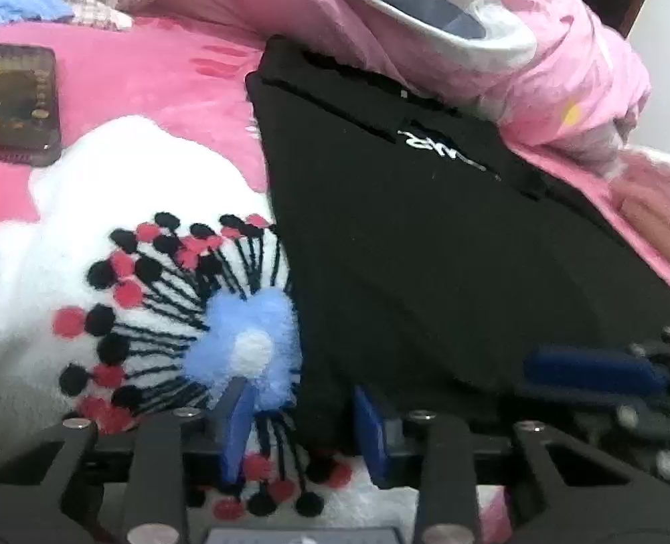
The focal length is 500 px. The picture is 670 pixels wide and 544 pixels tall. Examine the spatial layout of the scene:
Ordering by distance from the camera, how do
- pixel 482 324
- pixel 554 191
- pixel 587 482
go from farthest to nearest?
pixel 554 191 > pixel 482 324 > pixel 587 482

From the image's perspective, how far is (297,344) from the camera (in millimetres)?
170

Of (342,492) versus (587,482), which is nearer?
(587,482)

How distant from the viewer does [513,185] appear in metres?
0.475

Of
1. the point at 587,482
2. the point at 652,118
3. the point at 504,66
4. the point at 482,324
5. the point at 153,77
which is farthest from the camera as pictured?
the point at 652,118

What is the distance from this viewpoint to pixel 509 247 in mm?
309

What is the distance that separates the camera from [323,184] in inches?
10.37

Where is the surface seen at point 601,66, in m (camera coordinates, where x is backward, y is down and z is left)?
(-0.814, -0.396, -0.526)

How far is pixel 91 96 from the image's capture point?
242mm

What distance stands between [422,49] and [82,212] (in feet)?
1.805

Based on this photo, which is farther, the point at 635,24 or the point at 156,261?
the point at 635,24

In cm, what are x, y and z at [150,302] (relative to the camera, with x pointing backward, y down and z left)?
(-15.4, 1.0, 5.9)

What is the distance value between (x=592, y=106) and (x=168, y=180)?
0.870 meters

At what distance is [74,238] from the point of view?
0.492ft

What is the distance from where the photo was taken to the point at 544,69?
2.192 feet

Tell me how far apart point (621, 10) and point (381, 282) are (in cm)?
275.1

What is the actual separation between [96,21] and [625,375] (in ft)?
1.646

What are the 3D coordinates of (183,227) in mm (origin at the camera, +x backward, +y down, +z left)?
(-183, -17, 57)

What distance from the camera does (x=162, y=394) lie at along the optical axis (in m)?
0.147

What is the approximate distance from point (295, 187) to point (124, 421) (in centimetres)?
14.3

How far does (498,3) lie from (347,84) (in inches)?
11.01

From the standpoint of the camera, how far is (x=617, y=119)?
3.214 ft

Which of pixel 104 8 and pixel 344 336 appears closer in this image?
pixel 344 336
